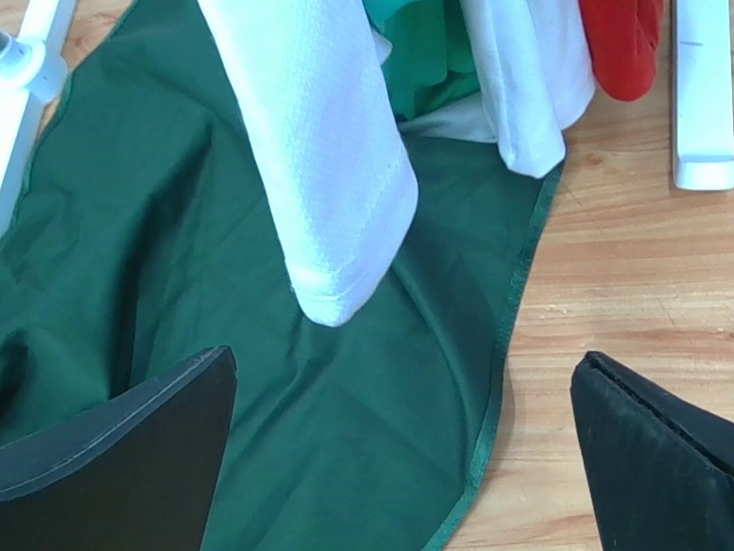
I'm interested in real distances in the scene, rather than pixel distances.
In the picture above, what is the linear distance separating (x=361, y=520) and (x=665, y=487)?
0.272m

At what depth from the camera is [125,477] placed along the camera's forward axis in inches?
3.74

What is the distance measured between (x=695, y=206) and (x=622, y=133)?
6.3 cm

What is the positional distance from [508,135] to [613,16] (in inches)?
2.77

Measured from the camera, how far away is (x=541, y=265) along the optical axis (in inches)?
14.40

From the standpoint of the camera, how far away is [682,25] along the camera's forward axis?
1.225ft

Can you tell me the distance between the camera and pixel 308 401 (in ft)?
1.236

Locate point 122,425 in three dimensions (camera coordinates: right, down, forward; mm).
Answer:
(-37, 23, 100)

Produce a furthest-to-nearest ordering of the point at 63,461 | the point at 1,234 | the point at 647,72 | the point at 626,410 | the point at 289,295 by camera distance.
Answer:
the point at 1,234 > the point at 289,295 > the point at 647,72 > the point at 626,410 > the point at 63,461

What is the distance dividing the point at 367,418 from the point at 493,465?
0.245 feet

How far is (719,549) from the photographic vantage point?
0.247 ft

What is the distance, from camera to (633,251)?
0.352 metres

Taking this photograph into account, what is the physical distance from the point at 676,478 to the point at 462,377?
267mm

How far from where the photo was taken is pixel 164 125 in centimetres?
50.0

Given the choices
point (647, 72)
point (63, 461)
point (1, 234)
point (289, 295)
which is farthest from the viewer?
point (1, 234)

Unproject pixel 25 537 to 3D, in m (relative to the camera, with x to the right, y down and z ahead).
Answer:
(-0.037, 0.028, 0.071)

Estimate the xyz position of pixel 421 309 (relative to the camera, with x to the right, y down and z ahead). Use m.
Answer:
(0.032, 0.020, 0.376)

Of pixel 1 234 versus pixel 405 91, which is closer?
pixel 405 91

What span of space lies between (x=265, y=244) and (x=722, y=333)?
0.908 feet

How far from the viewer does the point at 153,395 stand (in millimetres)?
115

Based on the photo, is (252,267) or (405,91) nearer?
(405,91)

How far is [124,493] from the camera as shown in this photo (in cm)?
9.4

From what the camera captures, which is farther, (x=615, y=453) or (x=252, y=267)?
(x=252, y=267)
